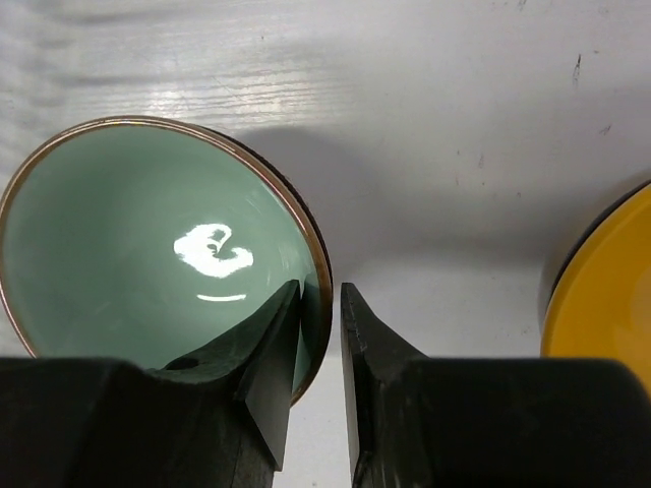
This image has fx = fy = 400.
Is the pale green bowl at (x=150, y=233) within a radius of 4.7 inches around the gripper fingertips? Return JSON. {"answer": true}
